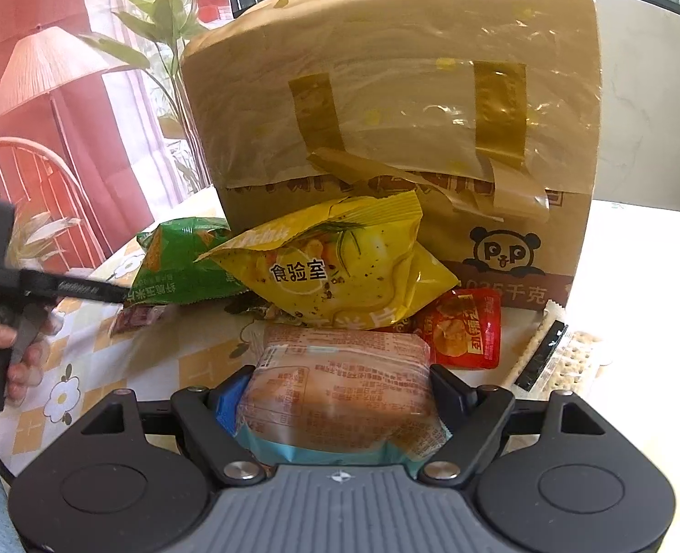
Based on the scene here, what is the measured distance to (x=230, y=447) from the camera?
2.45 inches

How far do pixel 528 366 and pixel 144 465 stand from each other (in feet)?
0.585

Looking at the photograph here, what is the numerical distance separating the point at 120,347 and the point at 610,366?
15.48 inches

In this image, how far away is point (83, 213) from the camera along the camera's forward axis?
44.6 cm

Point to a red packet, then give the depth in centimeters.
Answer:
(464,330), 20.0 centimeters

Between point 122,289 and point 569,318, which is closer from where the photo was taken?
point 569,318

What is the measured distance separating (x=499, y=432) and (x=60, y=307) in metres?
0.534

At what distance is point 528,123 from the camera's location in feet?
0.477

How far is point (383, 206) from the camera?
151 mm

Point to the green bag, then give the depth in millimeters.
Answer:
(179, 270), 266 millimeters

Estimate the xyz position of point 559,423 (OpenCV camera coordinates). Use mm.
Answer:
(53, 35, 64)

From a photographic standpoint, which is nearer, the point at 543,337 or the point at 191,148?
the point at 543,337

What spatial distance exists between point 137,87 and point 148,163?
0.155 metres

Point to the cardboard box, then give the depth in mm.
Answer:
(403, 124), 176 mm

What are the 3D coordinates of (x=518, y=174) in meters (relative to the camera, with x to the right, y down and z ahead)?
(0.092, -0.053, 0.154)

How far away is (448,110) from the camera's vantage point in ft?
0.526

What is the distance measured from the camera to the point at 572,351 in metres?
0.156

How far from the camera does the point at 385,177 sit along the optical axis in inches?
7.74

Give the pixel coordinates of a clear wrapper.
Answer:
(339, 394)

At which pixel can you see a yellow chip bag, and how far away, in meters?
[334, 270], 0.165 meters

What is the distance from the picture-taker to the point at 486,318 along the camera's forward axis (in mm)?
202

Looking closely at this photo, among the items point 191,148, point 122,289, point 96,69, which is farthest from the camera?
point 191,148

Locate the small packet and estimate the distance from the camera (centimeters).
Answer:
[135, 317], 30.4 centimeters
